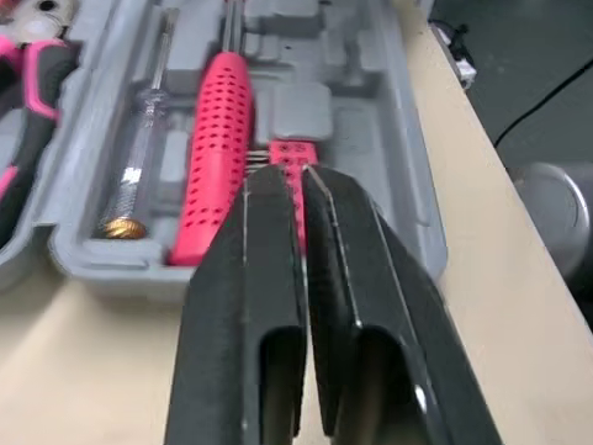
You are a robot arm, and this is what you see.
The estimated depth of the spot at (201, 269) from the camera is seven centimetres.
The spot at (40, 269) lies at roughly sixteen centimetres from the camera.
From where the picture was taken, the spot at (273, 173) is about eight centimetres away.
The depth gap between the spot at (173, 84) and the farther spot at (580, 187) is thirteen centimetres.
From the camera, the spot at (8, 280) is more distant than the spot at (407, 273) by eight centimetres.
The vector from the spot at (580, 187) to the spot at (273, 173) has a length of thirty-one centimetres.
